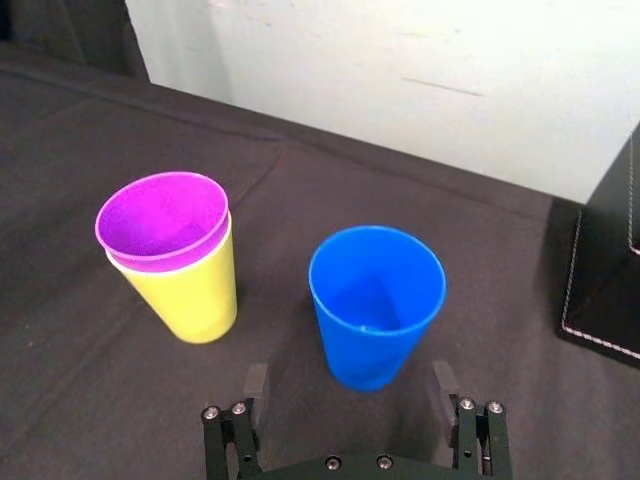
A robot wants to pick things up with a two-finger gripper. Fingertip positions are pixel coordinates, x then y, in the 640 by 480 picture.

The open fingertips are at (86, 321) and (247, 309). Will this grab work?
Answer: No

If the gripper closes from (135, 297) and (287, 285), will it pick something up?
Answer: No

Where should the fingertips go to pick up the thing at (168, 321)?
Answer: [[97, 281], [251, 225]]

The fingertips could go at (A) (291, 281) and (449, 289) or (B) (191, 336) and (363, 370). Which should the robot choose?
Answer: A

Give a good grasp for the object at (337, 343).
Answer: [[292, 294], [454, 324]]

